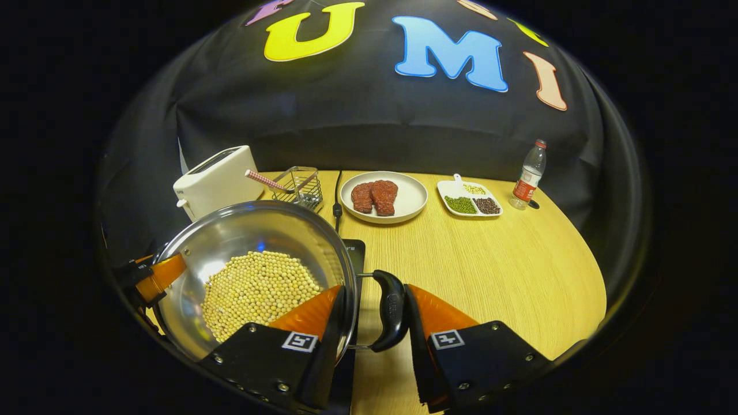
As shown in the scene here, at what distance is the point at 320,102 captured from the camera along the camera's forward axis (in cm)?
42.5

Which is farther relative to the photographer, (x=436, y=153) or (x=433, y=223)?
(x=436, y=153)

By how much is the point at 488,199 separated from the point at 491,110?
0.313 meters

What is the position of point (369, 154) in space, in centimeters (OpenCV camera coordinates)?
(-0.4, -19.6, 52.8)

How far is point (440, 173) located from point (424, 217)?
24.4cm

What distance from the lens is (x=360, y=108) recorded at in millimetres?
436

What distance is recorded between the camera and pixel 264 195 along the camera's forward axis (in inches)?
17.47

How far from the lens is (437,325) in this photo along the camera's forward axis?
2.97 inches

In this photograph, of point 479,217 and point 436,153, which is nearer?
point 479,217

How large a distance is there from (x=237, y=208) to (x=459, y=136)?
56.7 cm

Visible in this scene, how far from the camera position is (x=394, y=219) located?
34.8 cm

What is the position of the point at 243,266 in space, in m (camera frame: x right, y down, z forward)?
(-0.167, 0.081, 0.192)

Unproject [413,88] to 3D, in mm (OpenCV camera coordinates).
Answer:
(117, -379, 384)

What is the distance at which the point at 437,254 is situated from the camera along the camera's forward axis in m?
0.302

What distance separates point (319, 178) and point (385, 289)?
46.6 cm

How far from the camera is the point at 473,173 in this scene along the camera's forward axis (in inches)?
20.86

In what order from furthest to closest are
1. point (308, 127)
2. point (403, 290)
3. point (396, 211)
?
point (308, 127)
point (396, 211)
point (403, 290)

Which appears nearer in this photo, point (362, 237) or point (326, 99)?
point (362, 237)

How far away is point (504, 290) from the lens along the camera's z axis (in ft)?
0.723

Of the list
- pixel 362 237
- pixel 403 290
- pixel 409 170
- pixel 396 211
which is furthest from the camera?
pixel 409 170

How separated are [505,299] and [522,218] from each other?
0.928ft

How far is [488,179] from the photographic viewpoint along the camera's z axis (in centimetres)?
53.6

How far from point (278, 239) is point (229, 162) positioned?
265mm
